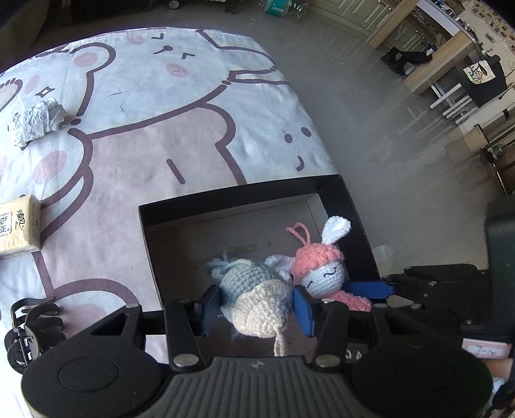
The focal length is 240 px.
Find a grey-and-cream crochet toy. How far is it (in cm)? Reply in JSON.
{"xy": [256, 296], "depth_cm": 13.2}
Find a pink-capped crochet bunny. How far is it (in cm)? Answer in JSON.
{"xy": [317, 267], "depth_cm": 22.1}
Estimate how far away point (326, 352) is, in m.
0.06
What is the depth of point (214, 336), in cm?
20.8
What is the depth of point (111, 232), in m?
0.20
